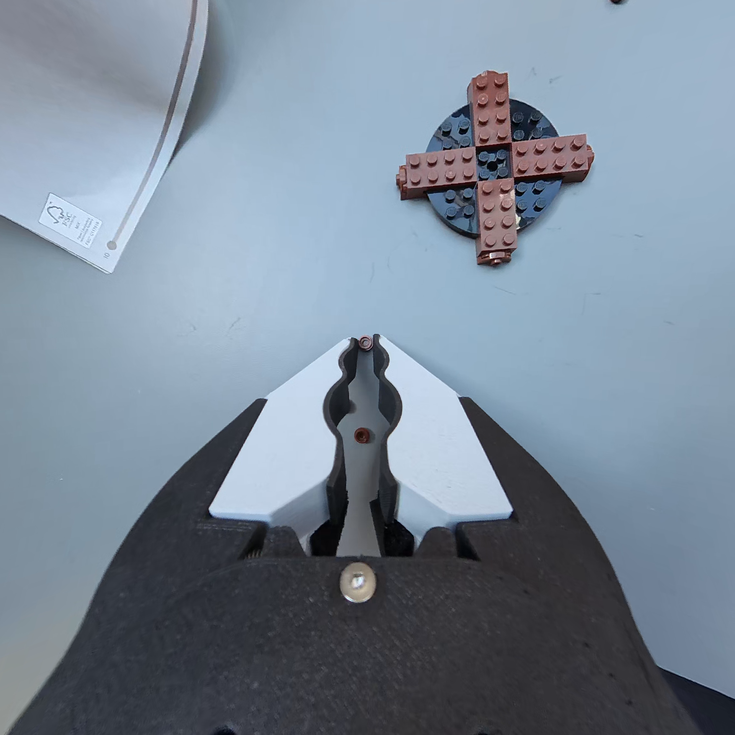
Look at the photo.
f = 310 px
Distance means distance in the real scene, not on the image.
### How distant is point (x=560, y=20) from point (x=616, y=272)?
0.124 metres

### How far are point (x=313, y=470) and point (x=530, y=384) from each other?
0.121 metres

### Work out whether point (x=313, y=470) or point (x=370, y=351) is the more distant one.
Point (x=370, y=351)

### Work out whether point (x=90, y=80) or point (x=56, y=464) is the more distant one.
Point (x=56, y=464)

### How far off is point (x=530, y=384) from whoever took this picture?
0.150 metres

